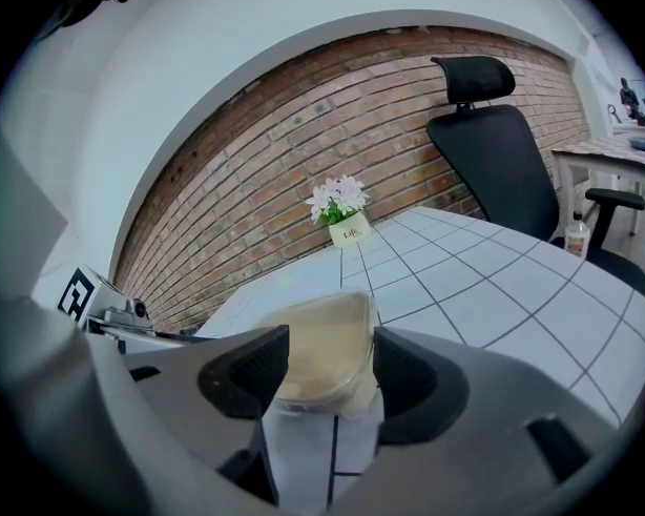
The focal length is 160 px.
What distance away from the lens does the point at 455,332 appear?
0.361 feet

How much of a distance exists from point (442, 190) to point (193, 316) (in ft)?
5.075

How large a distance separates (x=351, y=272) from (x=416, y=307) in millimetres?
165

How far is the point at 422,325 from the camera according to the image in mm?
138

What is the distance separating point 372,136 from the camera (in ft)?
1.430

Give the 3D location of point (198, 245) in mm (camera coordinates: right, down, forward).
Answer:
(-617, -58, 675)

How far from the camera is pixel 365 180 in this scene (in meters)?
0.496

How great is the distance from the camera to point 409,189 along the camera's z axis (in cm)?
48.7

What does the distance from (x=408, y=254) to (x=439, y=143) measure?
359 mm

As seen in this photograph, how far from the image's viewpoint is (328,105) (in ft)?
1.344

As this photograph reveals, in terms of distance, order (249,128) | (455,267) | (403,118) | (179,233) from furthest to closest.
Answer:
(179,233) → (249,128) → (403,118) → (455,267)

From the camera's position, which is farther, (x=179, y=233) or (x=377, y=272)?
(x=179, y=233)

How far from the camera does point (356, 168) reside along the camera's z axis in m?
0.485

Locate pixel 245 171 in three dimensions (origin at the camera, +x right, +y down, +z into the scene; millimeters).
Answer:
(-296, -326, 526)

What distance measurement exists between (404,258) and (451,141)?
1.301 ft

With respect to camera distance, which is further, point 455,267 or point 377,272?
point 377,272

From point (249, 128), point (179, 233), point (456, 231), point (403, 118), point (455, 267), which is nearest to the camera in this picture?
point (455, 267)

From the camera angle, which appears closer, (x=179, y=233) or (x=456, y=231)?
(x=456, y=231)

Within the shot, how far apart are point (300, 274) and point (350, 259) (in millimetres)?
153

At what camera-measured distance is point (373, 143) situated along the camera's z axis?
1.461 ft

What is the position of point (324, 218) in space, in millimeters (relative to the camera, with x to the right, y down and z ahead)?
(4, -108, 422)

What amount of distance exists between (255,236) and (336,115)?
1.788 feet

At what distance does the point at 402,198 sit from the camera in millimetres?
501
